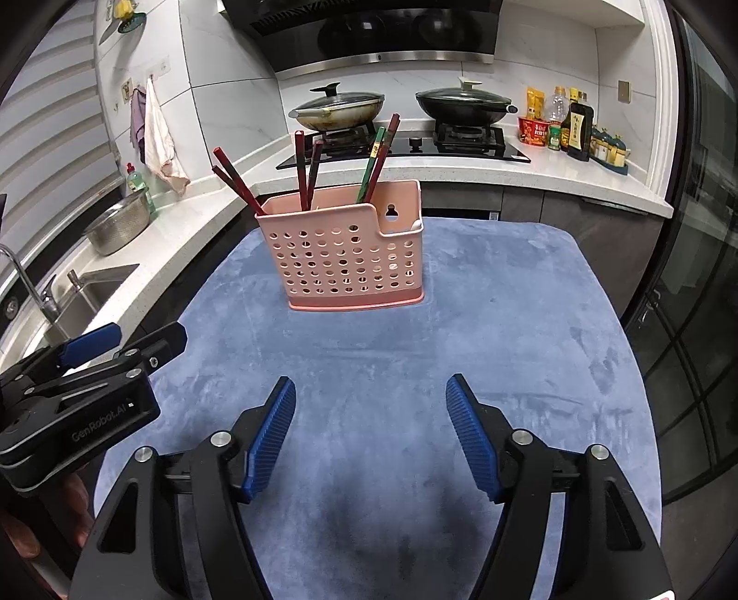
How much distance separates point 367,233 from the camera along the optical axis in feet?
0.978

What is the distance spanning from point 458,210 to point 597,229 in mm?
448

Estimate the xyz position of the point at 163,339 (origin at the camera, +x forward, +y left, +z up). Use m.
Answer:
(0.127, 0.114, -0.016)

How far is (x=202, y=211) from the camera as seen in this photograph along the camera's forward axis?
619mm

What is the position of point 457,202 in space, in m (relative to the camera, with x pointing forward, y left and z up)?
(0.684, -0.225, 0.281)

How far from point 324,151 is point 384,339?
0.754m

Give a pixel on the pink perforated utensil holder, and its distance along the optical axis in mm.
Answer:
(346, 259), 322 mm

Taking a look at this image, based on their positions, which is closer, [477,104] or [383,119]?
[477,104]

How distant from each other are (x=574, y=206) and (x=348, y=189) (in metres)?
0.671

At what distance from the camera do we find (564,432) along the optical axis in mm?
217

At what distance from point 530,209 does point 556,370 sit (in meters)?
0.558

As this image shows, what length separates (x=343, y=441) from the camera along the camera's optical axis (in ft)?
0.827

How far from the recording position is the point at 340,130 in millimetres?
874

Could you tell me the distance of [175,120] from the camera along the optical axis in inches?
22.35

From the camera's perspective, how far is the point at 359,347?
0.331 meters

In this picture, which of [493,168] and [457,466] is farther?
[493,168]

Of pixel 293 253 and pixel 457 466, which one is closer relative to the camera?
pixel 457 466

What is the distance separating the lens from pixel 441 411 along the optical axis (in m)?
0.263
